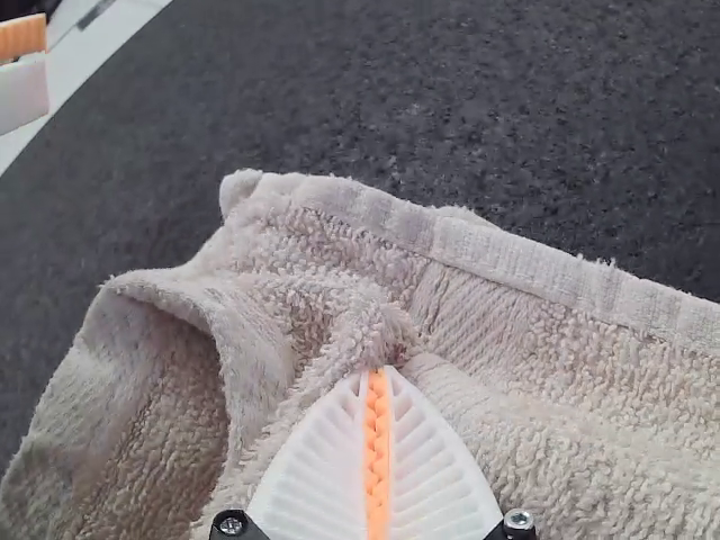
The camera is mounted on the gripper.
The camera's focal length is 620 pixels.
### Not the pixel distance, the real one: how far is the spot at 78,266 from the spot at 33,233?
Approximately 5.5 cm.

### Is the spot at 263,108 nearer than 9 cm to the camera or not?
Nope.

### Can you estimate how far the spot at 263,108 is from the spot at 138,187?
Approximately 5.8 cm.

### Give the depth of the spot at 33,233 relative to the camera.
Approximately 24.5 cm.

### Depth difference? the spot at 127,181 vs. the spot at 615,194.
Approximately 8.9 cm.

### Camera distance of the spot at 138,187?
Approximately 22.3 cm.

